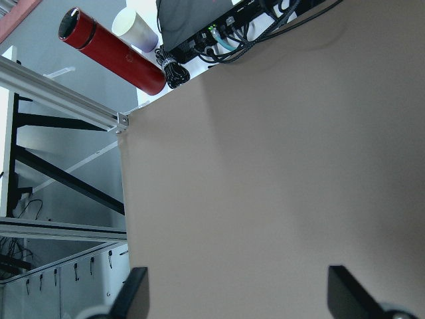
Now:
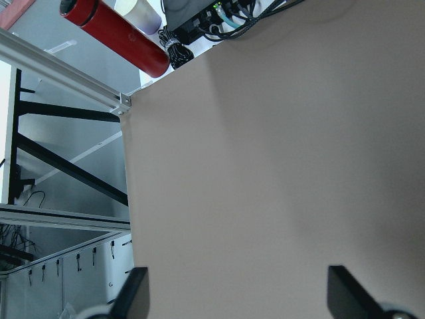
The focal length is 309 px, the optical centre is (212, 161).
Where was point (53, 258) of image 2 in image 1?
[51, 267]
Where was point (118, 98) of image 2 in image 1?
[116, 117]
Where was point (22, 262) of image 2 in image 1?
[19, 271]
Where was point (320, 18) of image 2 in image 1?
[310, 45]
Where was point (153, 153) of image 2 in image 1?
[149, 173]
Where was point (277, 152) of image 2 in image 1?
[270, 175]
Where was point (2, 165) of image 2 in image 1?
[1, 177]
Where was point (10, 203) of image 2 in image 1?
[8, 215]
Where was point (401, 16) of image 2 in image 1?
[387, 45]
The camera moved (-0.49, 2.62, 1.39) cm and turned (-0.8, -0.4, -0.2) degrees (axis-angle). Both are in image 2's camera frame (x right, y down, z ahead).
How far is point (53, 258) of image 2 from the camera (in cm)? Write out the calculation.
Match in image 1: (51, 267)
Lens distortion: small
With the camera's turn undone = (51, 267) rotated by (0.8, 0.4, 0.2) degrees = (54, 261)
Parallax in y = 261 - 258 = 3 px, too small to triangulate
Depth ~ 166.2 cm
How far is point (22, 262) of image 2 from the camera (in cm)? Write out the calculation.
Match in image 1: (19, 271)
Lens distortion: small
With the camera's turn undone = (19, 271) rotated by (0.8, 0.4, 0.2) degrees = (23, 265)
Parallax in y = 265 - 262 = 3 px, too small to triangulate
Depth ~ 184.0 cm
